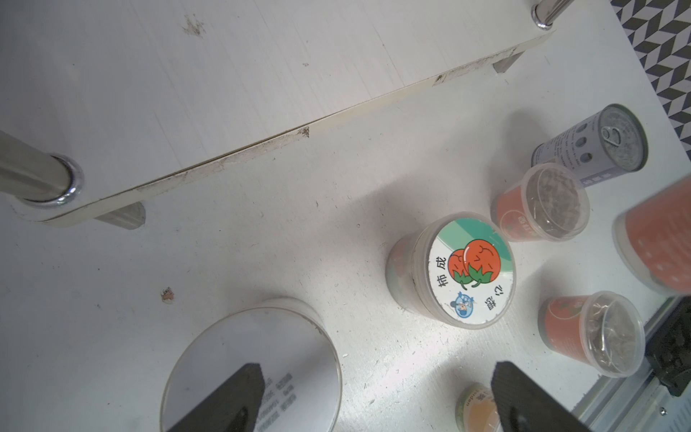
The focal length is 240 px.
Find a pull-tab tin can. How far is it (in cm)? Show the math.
Location: (601, 149)
Edge pixels: (575, 125), (606, 179)
Size in the image = √((606 − 575)² + (179 − 125)²) = 62 px
True size ≈ 6.8 cm
Depth = focal length × true size / size in the image = 240 × 6.8 / 62 = 26.3 cm
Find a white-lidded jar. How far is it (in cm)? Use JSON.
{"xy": [450, 264], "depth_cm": 17.9}
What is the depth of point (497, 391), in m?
0.086
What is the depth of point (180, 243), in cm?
21.0
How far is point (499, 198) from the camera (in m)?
0.297
